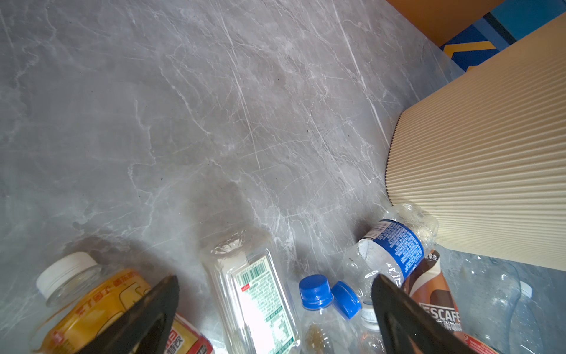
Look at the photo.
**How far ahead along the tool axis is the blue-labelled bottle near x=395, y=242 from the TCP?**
Around 10.4 centimetres forward.

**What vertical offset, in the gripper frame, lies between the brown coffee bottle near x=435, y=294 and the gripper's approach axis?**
The brown coffee bottle near x=435, y=294 is 14.2 centimetres down.

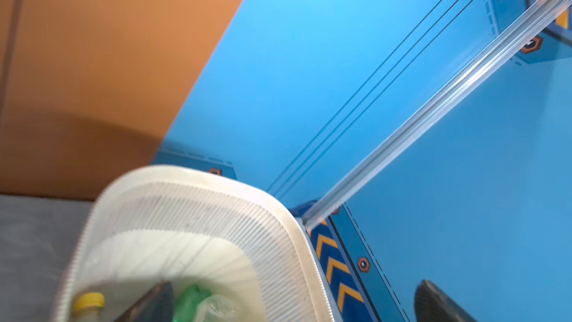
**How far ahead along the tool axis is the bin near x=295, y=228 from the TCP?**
Around 20.9 centimetres forward.

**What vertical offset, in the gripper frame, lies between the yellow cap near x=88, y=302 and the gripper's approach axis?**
The yellow cap near x=88, y=302 is 20.2 centimetres down.

